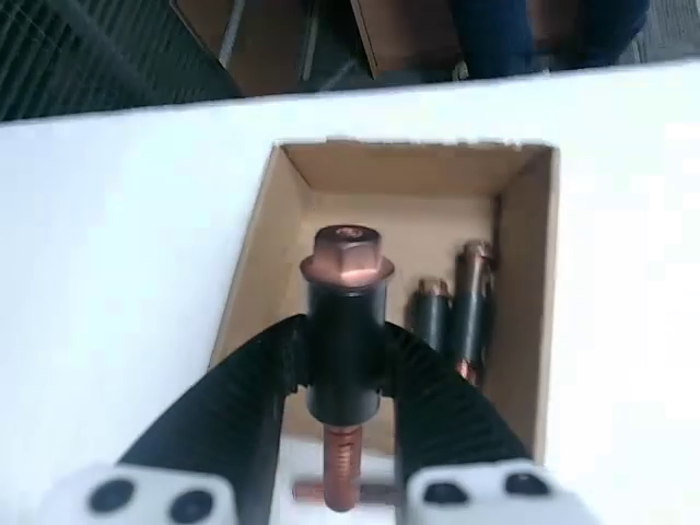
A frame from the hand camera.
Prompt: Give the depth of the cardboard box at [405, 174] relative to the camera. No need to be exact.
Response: 28 centimetres.

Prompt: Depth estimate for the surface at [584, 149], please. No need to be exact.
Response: 28 centimetres.

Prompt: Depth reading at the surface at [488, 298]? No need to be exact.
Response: 25 centimetres.

